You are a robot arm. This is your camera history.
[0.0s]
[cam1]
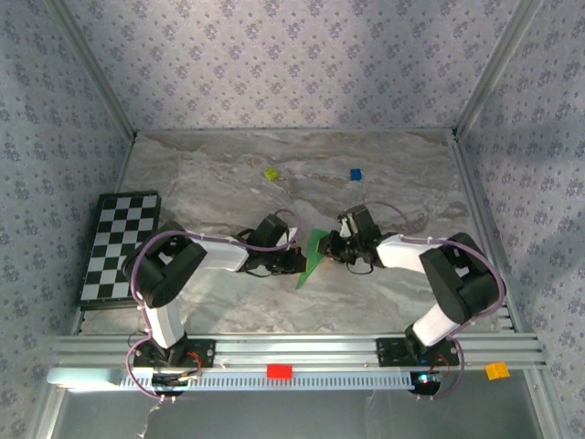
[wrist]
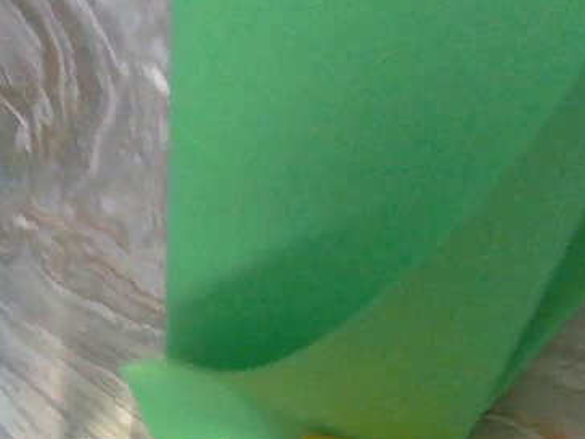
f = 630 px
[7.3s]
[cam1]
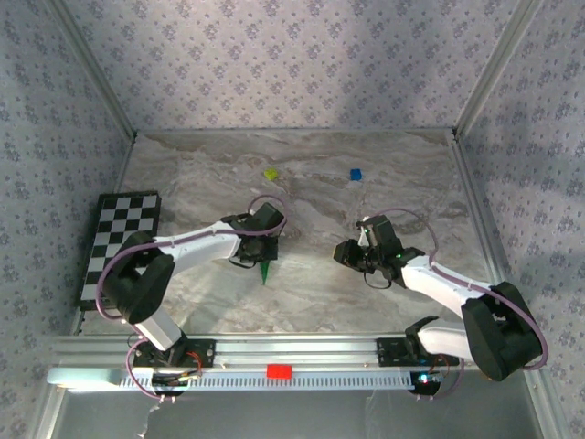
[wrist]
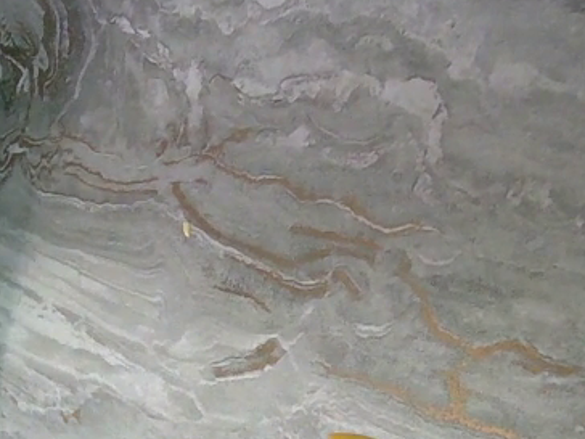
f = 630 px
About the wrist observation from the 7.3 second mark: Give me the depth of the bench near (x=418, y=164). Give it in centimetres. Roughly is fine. approximately 13 centimeters
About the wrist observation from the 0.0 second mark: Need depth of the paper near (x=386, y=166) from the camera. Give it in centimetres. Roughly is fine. approximately 7 centimeters
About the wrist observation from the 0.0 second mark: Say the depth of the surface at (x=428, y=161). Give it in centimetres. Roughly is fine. approximately 7 centimeters
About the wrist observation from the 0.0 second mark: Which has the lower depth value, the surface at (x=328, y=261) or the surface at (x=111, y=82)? the surface at (x=328, y=261)
